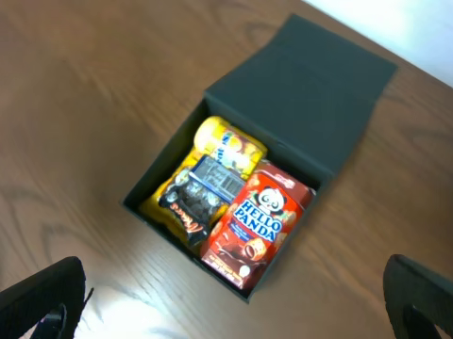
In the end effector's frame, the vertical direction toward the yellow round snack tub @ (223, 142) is down.
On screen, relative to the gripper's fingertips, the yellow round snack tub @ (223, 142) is higher.
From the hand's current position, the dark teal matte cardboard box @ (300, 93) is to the right.
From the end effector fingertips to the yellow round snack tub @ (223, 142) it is 32.2cm.
